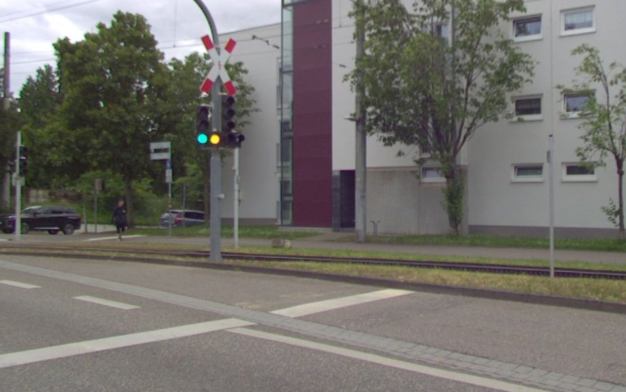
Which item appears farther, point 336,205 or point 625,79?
point 336,205

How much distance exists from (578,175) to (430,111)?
545cm

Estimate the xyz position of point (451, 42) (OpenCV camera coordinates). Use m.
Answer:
(4.98, -5.33, 23.44)

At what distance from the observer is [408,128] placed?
21644 millimetres

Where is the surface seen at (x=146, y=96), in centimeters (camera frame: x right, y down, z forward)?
(-776, -460, 3234)

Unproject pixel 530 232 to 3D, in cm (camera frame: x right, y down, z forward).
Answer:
(749, 123, 2244)

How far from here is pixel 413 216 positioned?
80.9ft

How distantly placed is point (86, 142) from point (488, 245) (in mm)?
19503

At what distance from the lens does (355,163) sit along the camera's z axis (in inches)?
1035

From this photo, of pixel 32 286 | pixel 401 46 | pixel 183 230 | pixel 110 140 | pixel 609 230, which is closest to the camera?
pixel 32 286

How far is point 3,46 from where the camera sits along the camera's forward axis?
4401 cm

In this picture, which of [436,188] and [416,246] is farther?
[436,188]

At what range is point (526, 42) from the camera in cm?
2245

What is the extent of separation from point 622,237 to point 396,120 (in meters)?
8.09

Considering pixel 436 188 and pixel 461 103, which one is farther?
pixel 436 188

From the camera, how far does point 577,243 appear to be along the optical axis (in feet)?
63.5

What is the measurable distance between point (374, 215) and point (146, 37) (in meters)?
14.8

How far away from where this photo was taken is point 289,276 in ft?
39.2

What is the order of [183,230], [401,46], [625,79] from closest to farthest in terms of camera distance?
[625,79] → [401,46] → [183,230]

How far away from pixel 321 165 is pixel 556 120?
971cm

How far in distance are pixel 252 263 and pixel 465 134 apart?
11.3 meters

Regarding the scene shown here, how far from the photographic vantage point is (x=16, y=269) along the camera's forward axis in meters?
15.2

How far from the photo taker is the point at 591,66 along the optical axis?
69.2ft
